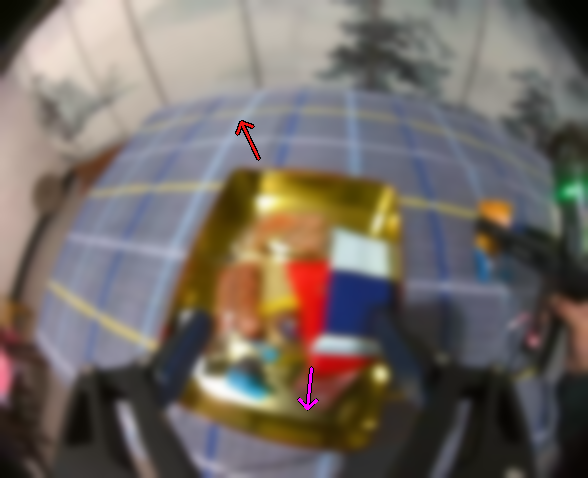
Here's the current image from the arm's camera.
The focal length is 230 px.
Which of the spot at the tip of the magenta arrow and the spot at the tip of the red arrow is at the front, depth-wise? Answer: The spot at the tip of the magenta arrow.
